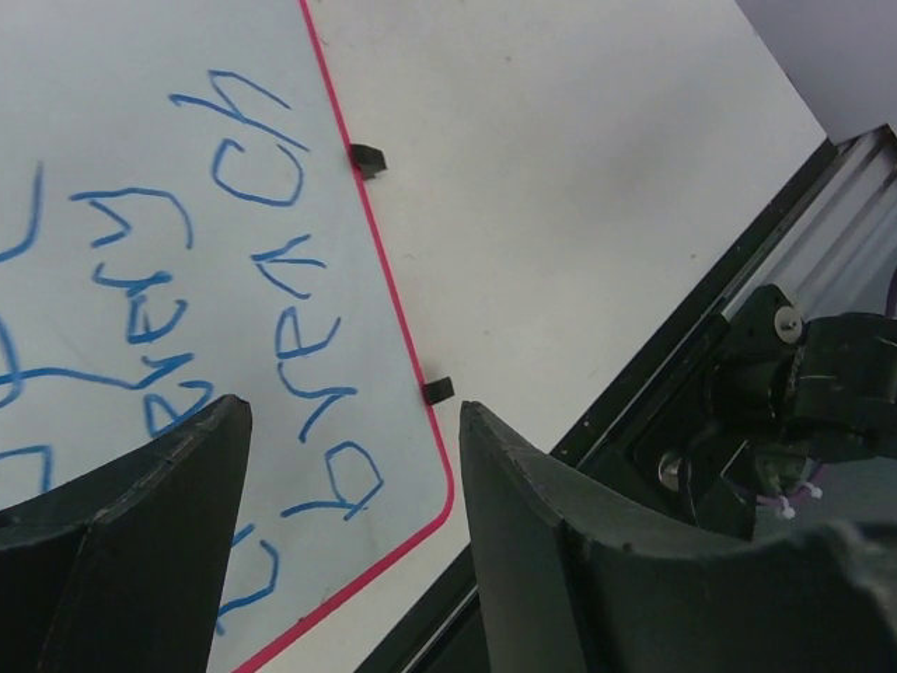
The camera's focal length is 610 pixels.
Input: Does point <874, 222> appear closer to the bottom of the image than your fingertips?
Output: no
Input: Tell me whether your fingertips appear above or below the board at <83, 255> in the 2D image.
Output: below
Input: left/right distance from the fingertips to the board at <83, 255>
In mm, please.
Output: 144 millimetres to the left
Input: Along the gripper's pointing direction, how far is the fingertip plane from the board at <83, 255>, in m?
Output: 0.147 metres
